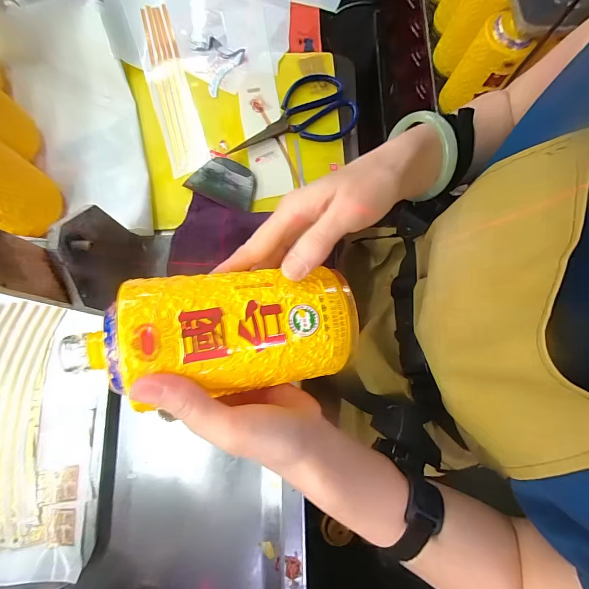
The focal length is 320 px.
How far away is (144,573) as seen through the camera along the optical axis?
33.6 cm

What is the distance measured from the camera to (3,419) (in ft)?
1.136

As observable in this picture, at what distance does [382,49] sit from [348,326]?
101.8cm

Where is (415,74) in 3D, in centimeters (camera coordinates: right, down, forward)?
(29.1, -52.8, 76.6)

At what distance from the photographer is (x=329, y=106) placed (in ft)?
1.381

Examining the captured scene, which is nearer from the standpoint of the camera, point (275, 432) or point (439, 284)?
point (275, 432)

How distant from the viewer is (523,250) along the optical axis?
18.5cm

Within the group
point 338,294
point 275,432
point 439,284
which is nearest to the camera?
point 275,432

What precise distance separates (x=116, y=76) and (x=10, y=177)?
199 millimetres

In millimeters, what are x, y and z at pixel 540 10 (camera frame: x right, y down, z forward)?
(395, -455, 512)

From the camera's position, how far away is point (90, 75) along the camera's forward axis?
16.80 inches

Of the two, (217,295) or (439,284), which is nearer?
(217,295)

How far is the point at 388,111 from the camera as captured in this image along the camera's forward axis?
2.732 ft

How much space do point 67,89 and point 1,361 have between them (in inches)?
14.13

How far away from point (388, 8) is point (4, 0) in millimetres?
871

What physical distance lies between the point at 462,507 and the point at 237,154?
43.5 cm

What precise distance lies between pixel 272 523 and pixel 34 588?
0.747ft

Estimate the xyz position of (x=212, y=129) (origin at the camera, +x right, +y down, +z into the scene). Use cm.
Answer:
(-10.7, -21.5, 41.6)

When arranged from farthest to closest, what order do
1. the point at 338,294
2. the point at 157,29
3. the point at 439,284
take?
the point at 157,29 → the point at 439,284 → the point at 338,294

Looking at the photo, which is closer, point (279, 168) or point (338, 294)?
point (338, 294)

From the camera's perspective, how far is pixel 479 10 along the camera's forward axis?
1.782ft

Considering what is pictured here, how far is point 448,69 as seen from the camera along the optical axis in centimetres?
63.9

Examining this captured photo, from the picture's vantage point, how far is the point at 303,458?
195mm
